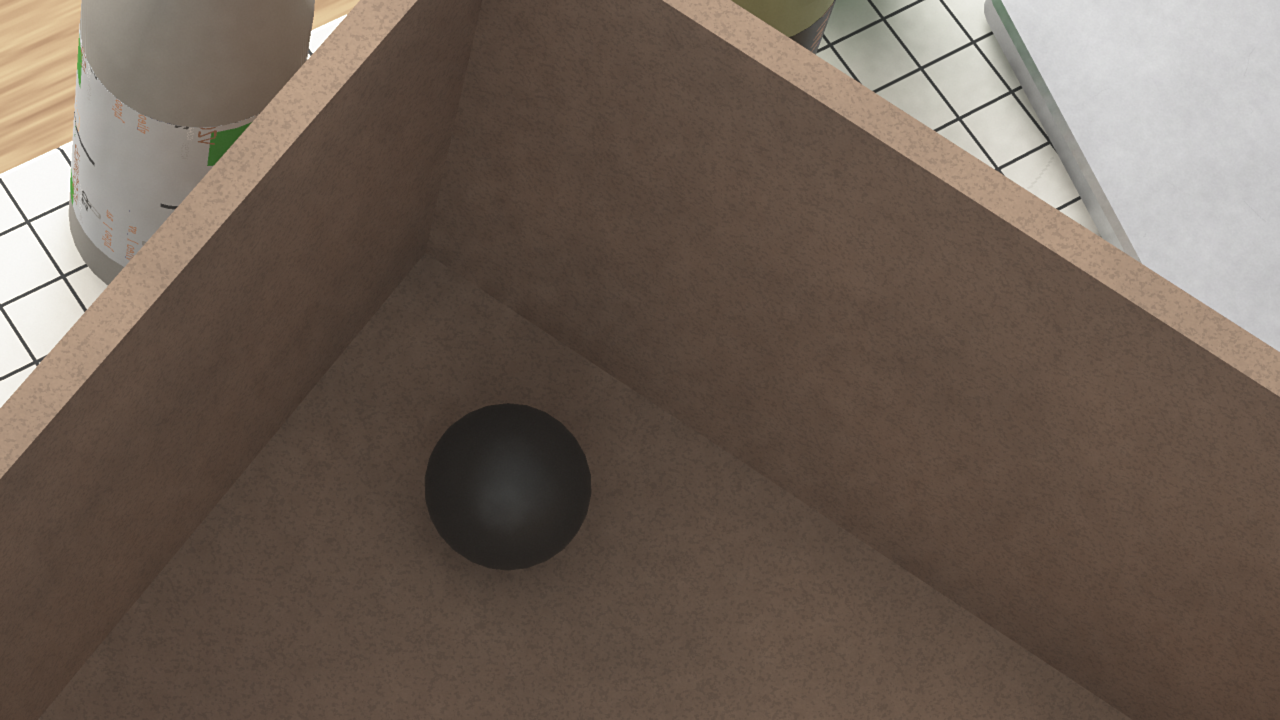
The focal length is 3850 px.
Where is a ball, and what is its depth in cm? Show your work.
Position in the image: (507, 486)
Edges: (508, 403), (508, 570)
Size in the image = 570 - 403 = 167 px
Actual size ~ 4.2 cm
Depth = focal length * actual size / size in the image = 3850 * 4.2 / 167 = 96.8 cm
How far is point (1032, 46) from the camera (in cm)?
109.6
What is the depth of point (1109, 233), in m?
1.076
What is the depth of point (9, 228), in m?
1.029
